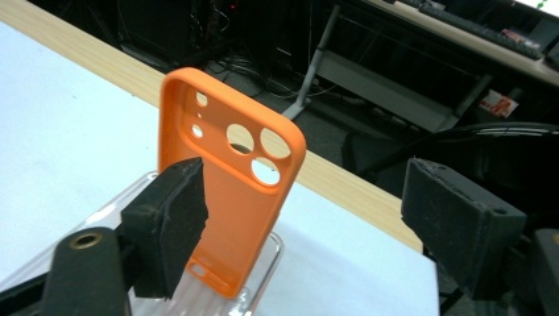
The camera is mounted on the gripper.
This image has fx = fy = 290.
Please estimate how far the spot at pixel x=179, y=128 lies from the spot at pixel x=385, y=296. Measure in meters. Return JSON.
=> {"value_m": 0.226}
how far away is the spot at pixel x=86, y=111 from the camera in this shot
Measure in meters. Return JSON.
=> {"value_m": 0.313}
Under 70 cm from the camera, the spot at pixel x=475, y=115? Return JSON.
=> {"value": false}
